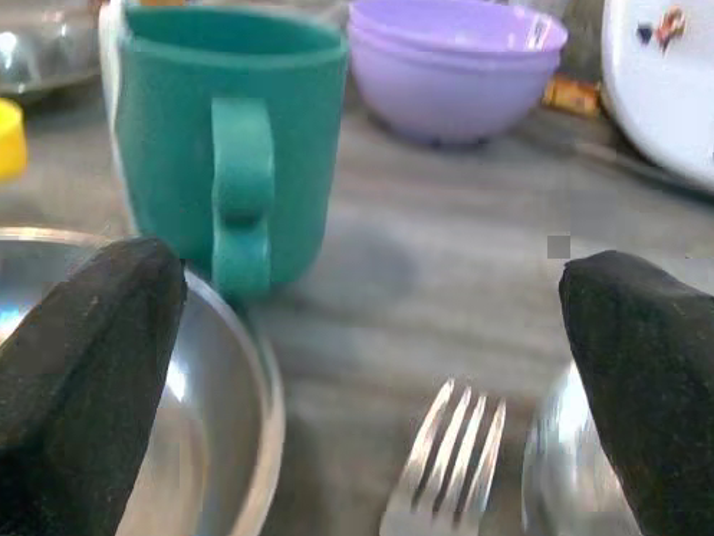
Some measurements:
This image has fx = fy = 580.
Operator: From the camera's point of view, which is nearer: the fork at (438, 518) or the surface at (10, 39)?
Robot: the fork at (438, 518)
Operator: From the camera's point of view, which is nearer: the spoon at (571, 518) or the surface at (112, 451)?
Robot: the surface at (112, 451)
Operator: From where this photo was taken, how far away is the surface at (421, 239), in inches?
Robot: ~10.6 inches
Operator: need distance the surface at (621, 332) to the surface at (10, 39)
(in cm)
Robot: ~35.0 centimetres
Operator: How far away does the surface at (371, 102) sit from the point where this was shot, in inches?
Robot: ~15.0 inches
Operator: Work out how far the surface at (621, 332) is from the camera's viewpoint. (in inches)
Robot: ~3.2 inches
